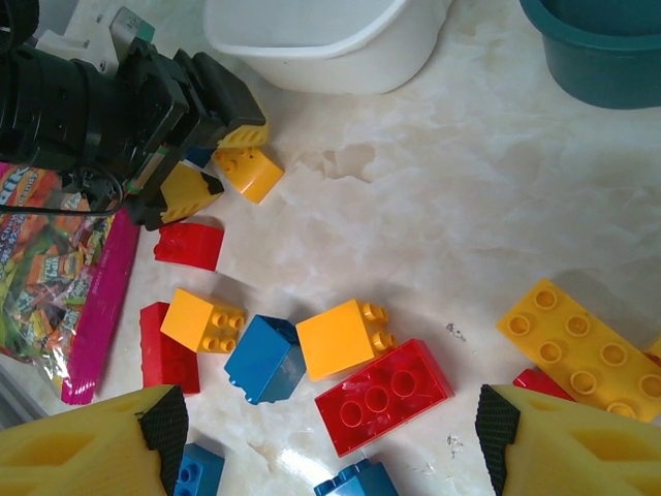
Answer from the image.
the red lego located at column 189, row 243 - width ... 3.1 cm
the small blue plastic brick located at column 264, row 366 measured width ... 4.2 cm
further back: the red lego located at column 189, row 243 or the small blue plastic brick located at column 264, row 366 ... the red lego
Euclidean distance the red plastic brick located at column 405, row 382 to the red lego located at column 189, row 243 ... 18.7 cm
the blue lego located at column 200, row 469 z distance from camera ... 24.5 cm
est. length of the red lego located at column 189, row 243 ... 4.7 cm
